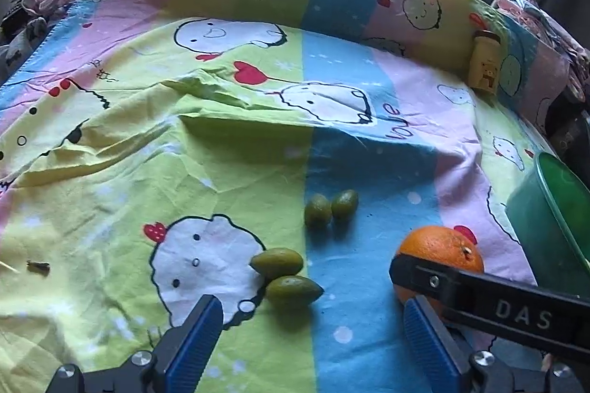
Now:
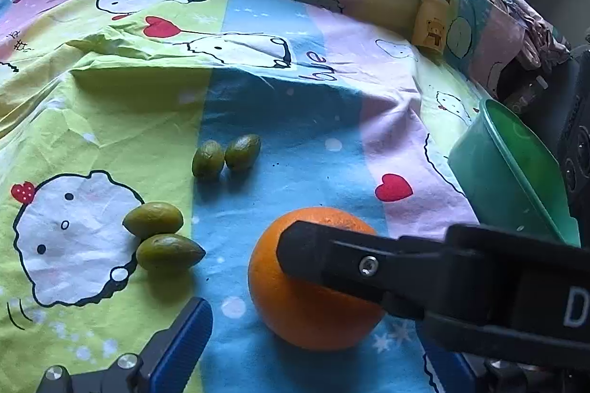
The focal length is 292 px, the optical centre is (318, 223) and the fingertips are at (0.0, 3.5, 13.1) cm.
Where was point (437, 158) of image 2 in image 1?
[497, 210]
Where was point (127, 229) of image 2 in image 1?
[253, 269]
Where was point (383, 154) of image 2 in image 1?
[453, 206]
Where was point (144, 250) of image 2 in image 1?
[274, 288]
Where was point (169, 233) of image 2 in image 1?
[292, 274]
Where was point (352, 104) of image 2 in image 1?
[429, 161]
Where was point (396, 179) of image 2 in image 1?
[464, 230]
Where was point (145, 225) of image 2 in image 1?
[274, 268]
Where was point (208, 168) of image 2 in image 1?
[319, 219]
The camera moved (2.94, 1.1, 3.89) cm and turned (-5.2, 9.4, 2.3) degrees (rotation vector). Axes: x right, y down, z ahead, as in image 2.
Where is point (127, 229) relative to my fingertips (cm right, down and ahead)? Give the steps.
Match in image 1: (253, 269)
Lens distortion: too large to triangulate
Depth by eye ≈ 11.8 cm
Right of the camera ≈ -9.1 cm
Down from the camera ≈ 0.2 cm
Offset = (right, down, depth) - fingertips = (-9.1, 0.2, 11.8) - (0.0, 3.5, 13.1) = (-9.1, -3.3, -1.3) cm
Between the fingers? no
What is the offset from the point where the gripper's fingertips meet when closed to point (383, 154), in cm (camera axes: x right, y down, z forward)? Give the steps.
Match in image 1: (453, 206)
Lens distortion: small
Without the rotation = (453, 206) rotated by (5.2, -9.4, -2.3) degrees = (398, 177)
Disparity in y = 177 - 154 = 23 px
Pixels from centre = 177 - 223 = -46 px
Depth = (focal length * move down - pixels from centre * move ahead) / disparity = (292 * 1.1 - (-46) * 3.89) / 23 = (321.2 - (-178.94)) / 23 = 500.14 / 23 = 21.7 cm
Right of the camera ≈ 5.0 cm
Down from the camera ≈ -5.4 cm
Offset = (right, down, depth) - fingertips = (5.0, -5.4, 21.7) - (0.0, 3.5, 13.1) = (5.0, -8.9, 8.6) cm
Between the fingers? no
